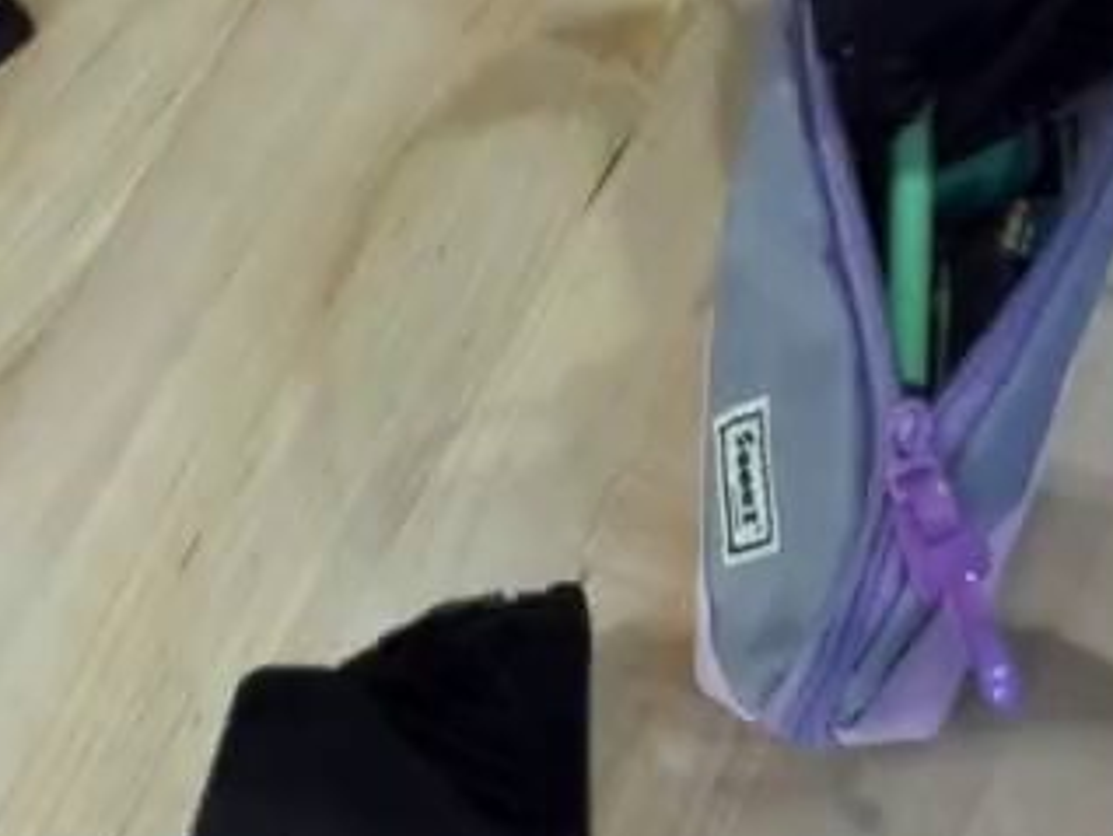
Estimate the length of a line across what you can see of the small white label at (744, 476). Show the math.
Real span ≈ 4.0 cm
Edges: (740, 405), (750, 562)
Span in the image = sqrt((750 - 740)^2 + (562 - 405)^2) = 157 px
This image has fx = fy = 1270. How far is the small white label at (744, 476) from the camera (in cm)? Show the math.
Distance = focal length * real span / span in the image = 1270 * 4.0 / 157 = 32.4 cm
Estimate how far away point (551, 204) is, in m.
0.40
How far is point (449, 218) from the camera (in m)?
0.40
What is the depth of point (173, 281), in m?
0.41
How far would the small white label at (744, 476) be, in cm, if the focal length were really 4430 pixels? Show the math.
Distance = focal length * real span / span in the image = 4430 * 4.0 / 157 = 112.9 cm
